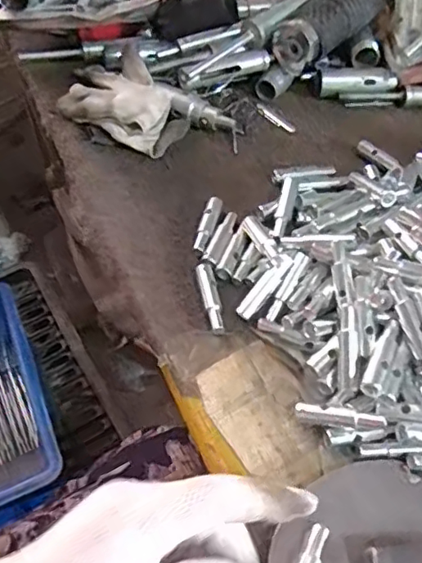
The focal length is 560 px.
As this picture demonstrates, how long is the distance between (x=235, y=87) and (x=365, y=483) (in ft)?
1.139

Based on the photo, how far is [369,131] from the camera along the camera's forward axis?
502 millimetres

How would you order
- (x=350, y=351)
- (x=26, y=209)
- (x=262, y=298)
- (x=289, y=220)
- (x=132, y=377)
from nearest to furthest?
(x=350, y=351) → (x=262, y=298) → (x=289, y=220) → (x=132, y=377) → (x=26, y=209)

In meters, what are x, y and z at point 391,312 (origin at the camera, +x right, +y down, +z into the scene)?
(0.109, 0.019, 0.342)

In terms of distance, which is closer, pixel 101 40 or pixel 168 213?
pixel 168 213

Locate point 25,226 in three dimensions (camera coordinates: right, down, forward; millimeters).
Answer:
(-403, -119, 1229)

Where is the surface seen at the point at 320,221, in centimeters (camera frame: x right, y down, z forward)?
(7.7, -4.2, 39.6)

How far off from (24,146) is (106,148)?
0.871 m

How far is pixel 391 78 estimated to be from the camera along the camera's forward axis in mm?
510

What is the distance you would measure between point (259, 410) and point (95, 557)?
5.00 inches

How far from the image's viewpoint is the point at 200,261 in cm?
38.8

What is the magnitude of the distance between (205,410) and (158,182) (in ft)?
0.630

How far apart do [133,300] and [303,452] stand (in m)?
0.149

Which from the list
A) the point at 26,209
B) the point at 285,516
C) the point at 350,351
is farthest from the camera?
the point at 26,209

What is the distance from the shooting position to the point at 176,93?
1.544ft

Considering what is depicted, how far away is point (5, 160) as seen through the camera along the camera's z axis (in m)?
1.242

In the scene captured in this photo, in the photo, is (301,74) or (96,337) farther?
(96,337)

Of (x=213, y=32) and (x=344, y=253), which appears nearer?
(x=344, y=253)

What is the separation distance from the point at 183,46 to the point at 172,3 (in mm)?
43

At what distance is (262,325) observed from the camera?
14.27 inches

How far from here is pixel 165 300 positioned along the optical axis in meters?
0.381

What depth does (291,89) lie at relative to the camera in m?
0.530

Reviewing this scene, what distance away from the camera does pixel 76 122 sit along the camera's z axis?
46.3cm
